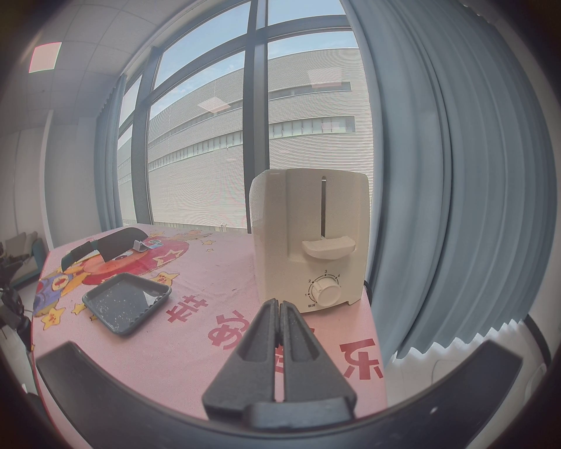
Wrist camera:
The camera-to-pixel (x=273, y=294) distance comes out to 136 mm.
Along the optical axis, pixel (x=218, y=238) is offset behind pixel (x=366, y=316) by 289 mm.
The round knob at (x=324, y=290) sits 128 mm from the camera.
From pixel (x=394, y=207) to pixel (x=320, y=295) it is 428 mm.
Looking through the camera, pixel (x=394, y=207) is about 395 mm away.
